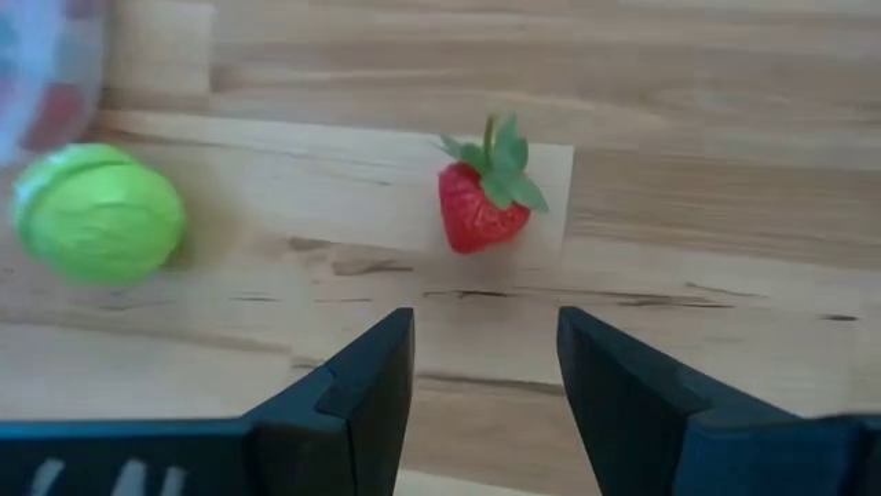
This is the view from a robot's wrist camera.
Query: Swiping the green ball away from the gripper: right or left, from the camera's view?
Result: left
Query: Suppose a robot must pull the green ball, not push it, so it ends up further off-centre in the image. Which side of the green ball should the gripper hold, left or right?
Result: left
